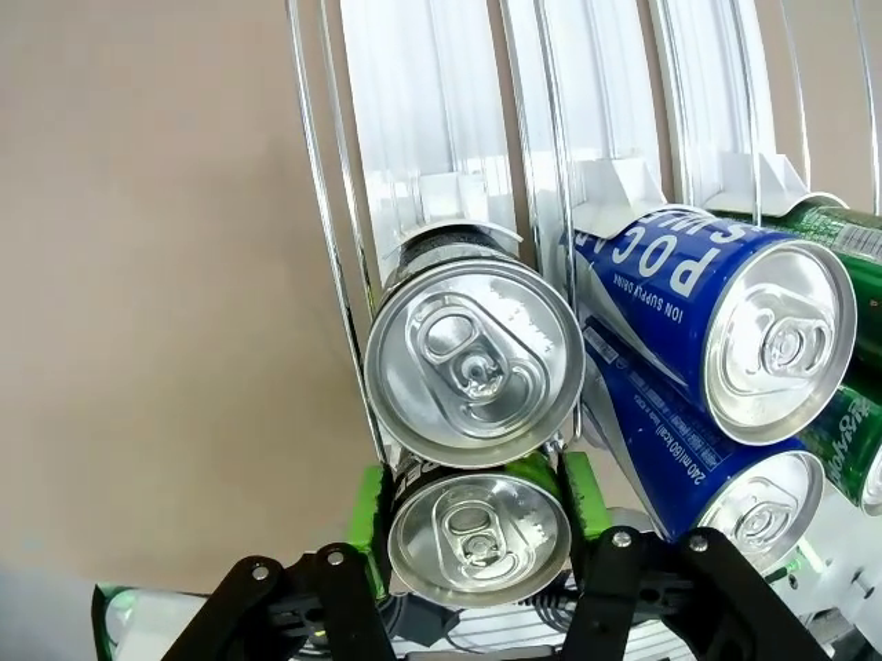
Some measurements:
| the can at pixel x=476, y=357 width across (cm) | 5.1 |
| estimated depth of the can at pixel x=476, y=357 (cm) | 11.3 |
